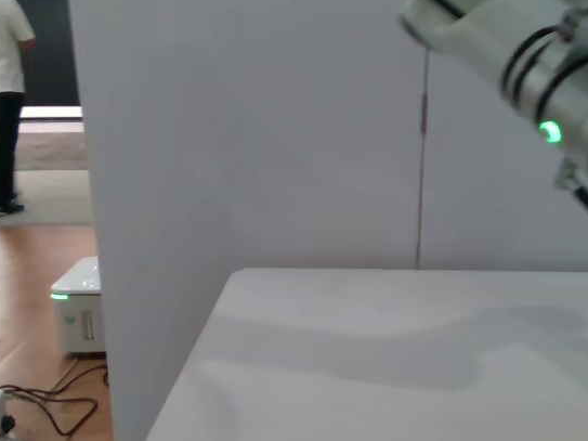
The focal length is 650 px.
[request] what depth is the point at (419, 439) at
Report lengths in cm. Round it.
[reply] 44
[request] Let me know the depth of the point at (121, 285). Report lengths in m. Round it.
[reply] 0.81
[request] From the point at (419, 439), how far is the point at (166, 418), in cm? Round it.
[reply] 17
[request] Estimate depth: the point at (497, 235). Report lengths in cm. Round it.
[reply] 77
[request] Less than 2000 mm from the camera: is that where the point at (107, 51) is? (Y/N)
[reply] Y
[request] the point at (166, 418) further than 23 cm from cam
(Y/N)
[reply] Y
